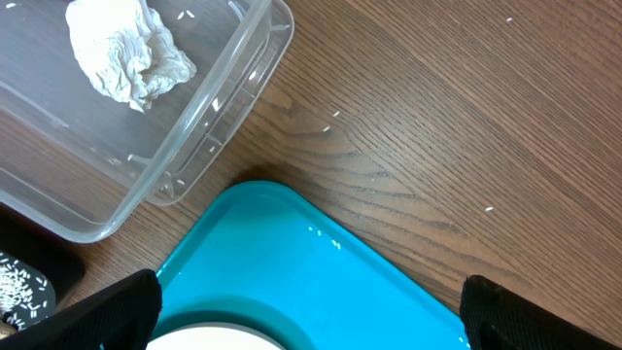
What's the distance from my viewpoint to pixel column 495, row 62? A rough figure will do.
approx. 26 centimeters
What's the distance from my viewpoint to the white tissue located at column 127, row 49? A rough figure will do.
approx. 21 centimeters
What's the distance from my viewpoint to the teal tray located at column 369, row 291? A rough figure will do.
approx. 29 centimeters
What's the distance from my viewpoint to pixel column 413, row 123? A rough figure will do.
approx. 27 centimeters
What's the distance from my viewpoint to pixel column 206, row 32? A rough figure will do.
approx. 24 centimeters
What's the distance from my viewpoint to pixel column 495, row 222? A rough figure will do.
approx. 29 centimeters
